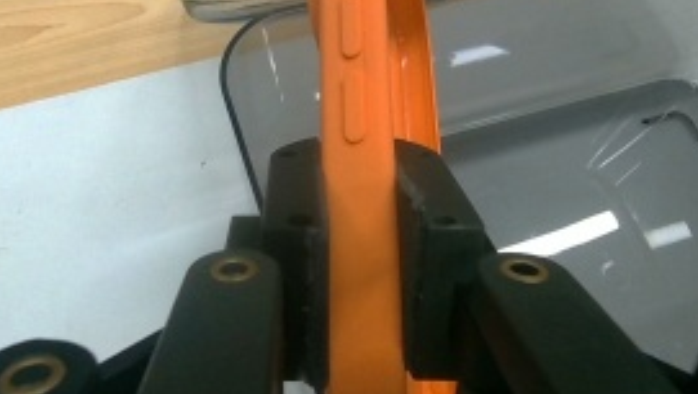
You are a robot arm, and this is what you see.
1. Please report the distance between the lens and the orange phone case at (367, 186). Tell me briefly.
95 mm.
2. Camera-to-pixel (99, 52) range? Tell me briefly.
282 mm or so.
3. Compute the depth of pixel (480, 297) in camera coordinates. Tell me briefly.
Roughly 78 mm.
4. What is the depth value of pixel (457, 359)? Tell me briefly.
Roughly 86 mm.
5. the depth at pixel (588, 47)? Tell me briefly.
Roughly 283 mm.
